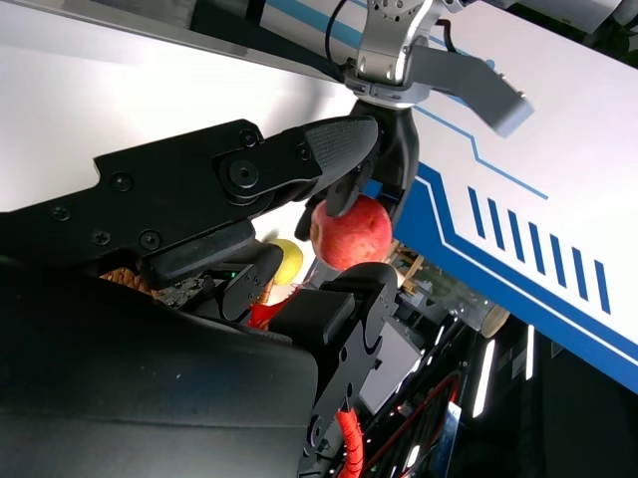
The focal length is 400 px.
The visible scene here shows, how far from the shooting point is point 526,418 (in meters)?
3.725

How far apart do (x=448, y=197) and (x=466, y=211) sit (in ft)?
0.218

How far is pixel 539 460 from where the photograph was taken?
3272mm

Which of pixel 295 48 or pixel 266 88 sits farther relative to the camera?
pixel 295 48

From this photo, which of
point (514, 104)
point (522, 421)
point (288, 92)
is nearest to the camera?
point (514, 104)

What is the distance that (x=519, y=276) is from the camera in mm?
1150

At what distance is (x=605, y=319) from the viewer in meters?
1.074

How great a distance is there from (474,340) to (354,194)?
5.704 meters

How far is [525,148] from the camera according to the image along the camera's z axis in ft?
3.406

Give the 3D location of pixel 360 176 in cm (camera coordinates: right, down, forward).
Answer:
(3.6, -6.0, 36.5)

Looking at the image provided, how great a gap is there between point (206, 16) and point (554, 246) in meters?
1.164

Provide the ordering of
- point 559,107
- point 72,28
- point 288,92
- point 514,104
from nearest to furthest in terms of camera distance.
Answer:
point 72,28 < point 514,104 < point 288,92 < point 559,107

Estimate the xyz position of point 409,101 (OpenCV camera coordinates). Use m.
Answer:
(0.077, -0.125, 0.347)

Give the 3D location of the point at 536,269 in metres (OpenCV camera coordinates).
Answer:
(0.618, 0.079, 1.123)

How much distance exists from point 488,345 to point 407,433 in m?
1.633

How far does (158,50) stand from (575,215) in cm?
112.2

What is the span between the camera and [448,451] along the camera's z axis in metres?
4.426

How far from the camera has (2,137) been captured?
7.08 inches

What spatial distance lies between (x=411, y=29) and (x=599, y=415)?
12.323 feet

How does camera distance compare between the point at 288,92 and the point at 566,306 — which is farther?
the point at 566,306

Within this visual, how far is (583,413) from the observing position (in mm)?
3164

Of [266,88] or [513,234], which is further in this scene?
[513,234]

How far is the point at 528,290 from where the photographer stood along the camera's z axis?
1149 millimetres
